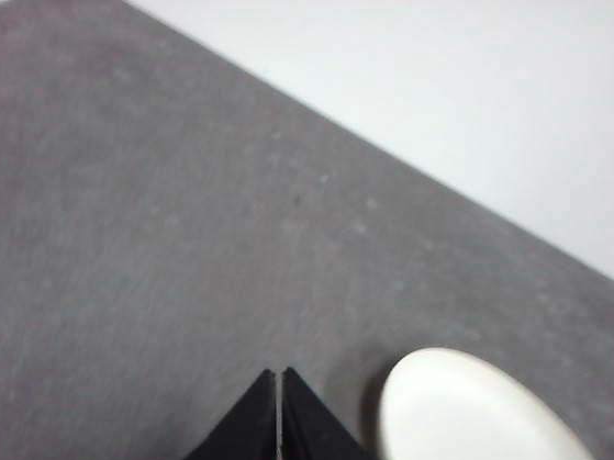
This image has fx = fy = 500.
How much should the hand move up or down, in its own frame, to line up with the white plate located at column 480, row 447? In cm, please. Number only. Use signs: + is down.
17.4

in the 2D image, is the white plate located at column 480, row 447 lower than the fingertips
yes

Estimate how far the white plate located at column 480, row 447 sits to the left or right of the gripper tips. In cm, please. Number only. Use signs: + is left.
-14.0

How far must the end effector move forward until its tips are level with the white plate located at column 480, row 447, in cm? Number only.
18.1

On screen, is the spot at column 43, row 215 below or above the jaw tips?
above

